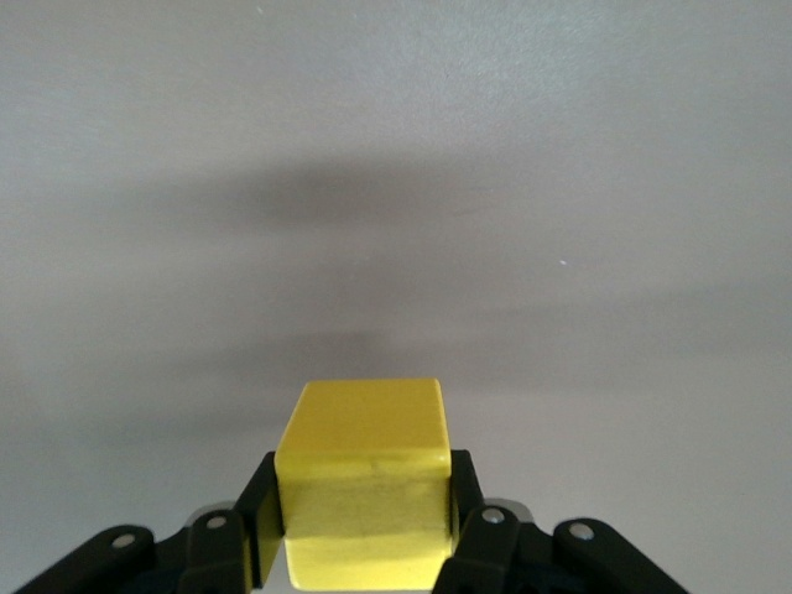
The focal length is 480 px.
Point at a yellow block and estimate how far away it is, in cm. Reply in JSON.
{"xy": [364, 451], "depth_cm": 13.4}
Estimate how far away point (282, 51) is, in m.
0.215
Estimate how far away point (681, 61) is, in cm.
20.9
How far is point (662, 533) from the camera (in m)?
0.300
